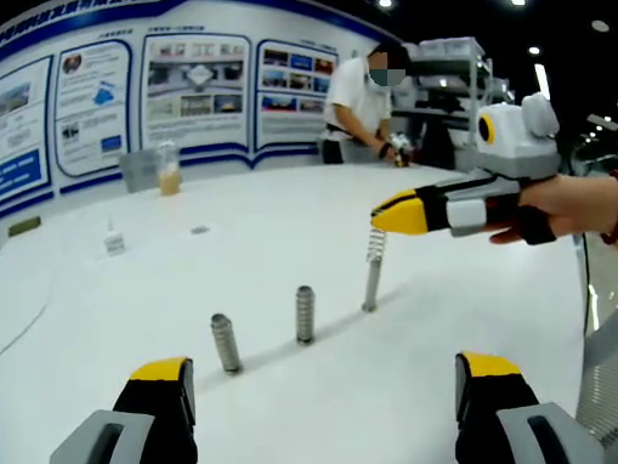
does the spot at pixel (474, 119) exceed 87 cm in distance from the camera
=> Yes
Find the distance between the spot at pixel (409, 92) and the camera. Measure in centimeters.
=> 230.6 cm.
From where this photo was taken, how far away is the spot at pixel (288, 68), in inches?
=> Looks like 83.8 in.
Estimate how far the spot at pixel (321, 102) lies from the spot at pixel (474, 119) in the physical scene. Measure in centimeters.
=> Roughly 154.5 cm in a straight line.
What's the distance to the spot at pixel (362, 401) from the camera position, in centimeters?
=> Depth: 15.8 cm.
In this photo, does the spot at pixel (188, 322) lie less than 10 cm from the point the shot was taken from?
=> No
